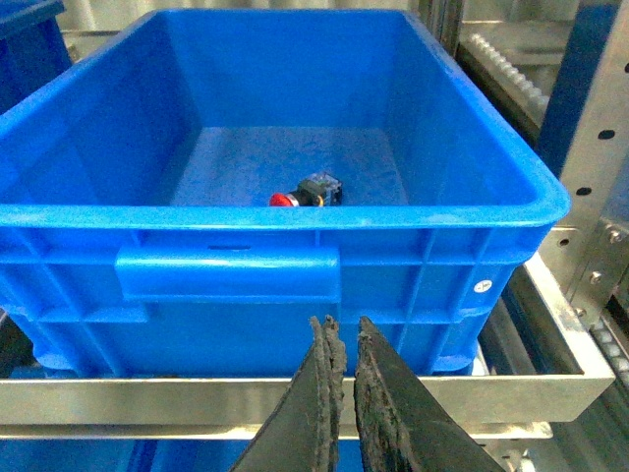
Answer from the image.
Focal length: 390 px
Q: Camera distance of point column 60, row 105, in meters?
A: about 0.289 m
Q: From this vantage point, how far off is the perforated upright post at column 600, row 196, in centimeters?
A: about 35.0 cm
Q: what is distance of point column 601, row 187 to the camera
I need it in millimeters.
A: about 344 mm
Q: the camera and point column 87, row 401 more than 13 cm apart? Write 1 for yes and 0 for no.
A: 1
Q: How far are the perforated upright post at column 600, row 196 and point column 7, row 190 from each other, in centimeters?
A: about 46.0 cm
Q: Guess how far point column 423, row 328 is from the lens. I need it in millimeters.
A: about 242 mm
